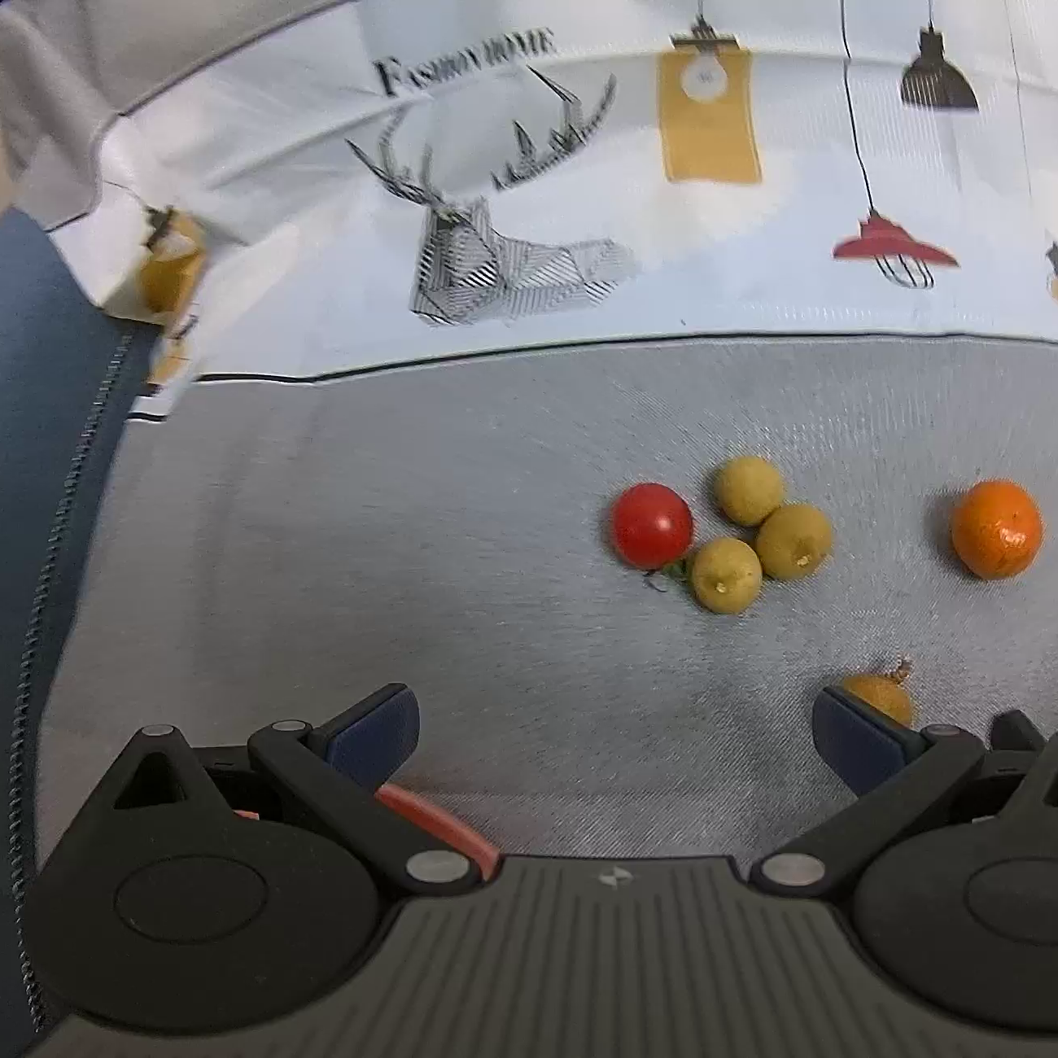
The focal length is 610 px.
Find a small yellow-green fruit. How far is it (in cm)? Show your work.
Position in the image: (723, 570)
Endpoints: (720, 612), (732, 538)
Apparent size = sqrt((732 - 720)**2 + (612 - 538)**2) = 75 px
Actual size ~ 2.7 cm
Distance from the camera = focal length * actual size / apparent size = 610 * 2.7 / 75 = 22.0 cm
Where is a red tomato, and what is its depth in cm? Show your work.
Position in the image: (651, 523)
Endpoints: (651, 483), (651, 569)
Apparent size = 569 - 483 = 86 px
Actual size ~ 3.2 cm
Distance from the camera = focal length * actual size / apparent size = 610 * 3.2 / 86 = 22.7 cm
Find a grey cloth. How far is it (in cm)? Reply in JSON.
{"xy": [294, 548], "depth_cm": 24.2}
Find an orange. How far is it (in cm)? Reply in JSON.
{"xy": [994, 519], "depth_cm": 19.6}
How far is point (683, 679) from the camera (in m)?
0.211
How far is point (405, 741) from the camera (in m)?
0.127
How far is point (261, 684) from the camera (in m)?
0.218
